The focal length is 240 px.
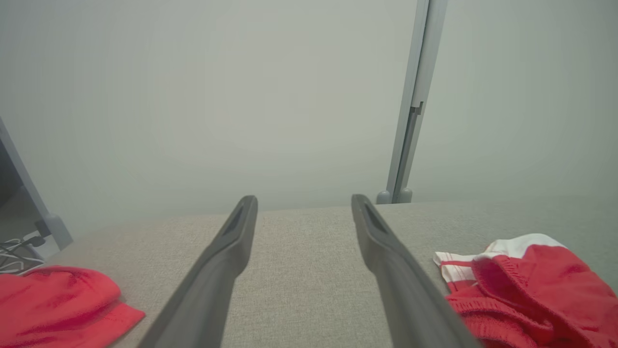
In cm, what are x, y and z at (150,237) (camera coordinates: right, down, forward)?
(-23.8, 7.8, 35.0)

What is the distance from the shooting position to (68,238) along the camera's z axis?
0.65 meters

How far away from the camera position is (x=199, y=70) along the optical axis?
0.52 metres

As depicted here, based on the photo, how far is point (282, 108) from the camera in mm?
585

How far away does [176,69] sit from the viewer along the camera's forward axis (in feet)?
1.69

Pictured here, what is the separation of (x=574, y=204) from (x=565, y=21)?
0.49 meters

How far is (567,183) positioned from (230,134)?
3.747ft

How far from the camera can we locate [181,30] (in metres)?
0.48

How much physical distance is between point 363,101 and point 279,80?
21.6cm

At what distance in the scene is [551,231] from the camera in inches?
13.51

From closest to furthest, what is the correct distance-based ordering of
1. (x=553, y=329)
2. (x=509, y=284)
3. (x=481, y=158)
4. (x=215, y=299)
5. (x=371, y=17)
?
(x=215, y=299), (x=553, y=329), (x=509, y=284), (x=371, y=17), (x=481, y=158)

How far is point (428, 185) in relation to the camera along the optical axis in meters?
0.75

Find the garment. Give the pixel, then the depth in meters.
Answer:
(526, 290), 0.187 meters

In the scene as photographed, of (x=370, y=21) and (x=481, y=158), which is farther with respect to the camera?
(x=481, y=158)

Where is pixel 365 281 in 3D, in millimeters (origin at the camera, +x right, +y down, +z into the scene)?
(61, 106, 259)

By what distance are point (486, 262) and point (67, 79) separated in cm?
80.3

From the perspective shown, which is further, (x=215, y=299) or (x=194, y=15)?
(x=194, y=15)

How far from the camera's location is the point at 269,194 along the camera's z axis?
0.68 m
